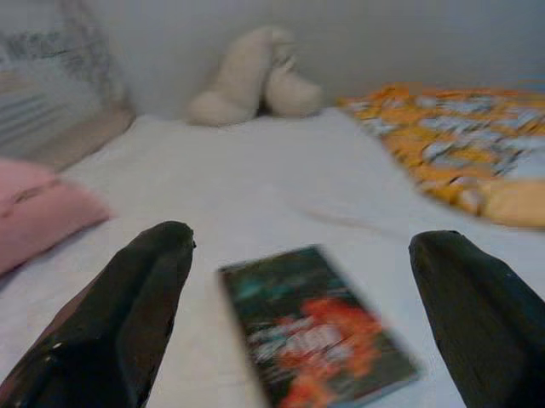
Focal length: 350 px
(1) Estimate how far from the lens point (410, 137) is.
Solution: 0.874 metres
(2) What depth would a depth sensor at the camera report for the book @ (315, 331)?
Solution: 0.356 metres
(3) Range to point (524, 219)?
Solution: 0.495 metres
(4) How far is point (142, 270) to the book @ (315, 331)?
Solution: 0.315 metres
(5) How much distance separates the camera from point (337, 254)?
Solution: 0.473 metres
